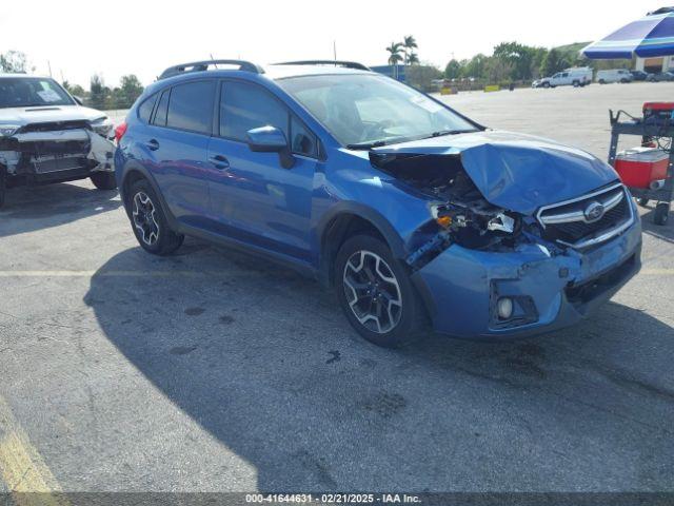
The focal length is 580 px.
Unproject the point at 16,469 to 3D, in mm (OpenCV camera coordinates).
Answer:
(-1546, 1043, 2789)

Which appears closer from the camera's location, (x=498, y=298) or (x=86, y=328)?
(x=498, y=298)

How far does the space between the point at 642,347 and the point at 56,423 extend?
11.4 ft

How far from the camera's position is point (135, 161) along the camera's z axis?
223 inches

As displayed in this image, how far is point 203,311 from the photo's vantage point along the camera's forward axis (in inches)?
179

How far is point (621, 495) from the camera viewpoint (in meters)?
2.42

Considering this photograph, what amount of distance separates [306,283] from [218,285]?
2.59 ft

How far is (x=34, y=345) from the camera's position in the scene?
412 cm

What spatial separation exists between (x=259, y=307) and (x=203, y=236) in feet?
3.23

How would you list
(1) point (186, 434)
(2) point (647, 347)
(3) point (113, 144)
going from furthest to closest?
1. (3) point (113, 144)
2. (2) point (647, 347)
3. (1) point (186, 434)

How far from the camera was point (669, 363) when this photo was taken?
134 inches

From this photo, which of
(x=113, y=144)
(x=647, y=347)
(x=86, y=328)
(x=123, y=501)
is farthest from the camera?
(x=113, y=144)

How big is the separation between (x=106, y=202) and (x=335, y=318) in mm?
5971

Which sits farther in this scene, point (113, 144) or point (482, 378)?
point (113, 144)

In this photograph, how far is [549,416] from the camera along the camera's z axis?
117 inches

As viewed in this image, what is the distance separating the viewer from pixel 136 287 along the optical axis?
518cm

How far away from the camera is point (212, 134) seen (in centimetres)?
481

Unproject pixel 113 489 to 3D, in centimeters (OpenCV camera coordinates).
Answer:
(-101, 107, 261)

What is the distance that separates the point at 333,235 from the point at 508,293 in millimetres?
1274

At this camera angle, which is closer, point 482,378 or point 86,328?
point 482,378

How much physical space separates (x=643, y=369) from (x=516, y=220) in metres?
1.14

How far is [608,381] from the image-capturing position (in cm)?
326

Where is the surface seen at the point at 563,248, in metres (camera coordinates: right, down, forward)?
(1.26, -0.03, 3.21)
